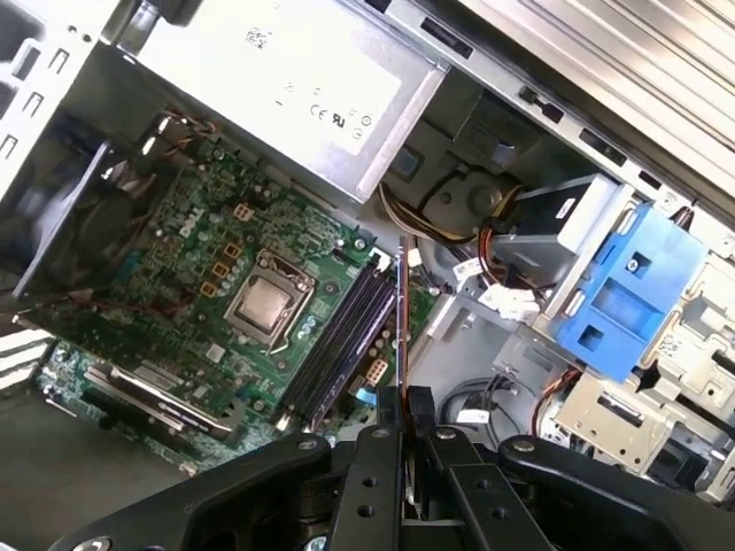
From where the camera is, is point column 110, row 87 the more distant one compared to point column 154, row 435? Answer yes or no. No.
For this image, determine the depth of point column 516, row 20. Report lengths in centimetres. 20.7
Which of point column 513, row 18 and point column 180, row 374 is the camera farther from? point column 180, row 374
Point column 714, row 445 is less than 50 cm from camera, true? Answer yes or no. Yes.
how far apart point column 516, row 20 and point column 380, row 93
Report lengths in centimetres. 7.0
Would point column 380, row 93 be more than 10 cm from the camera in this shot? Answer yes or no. Yes.
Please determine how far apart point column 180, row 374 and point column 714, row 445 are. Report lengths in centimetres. 33.6
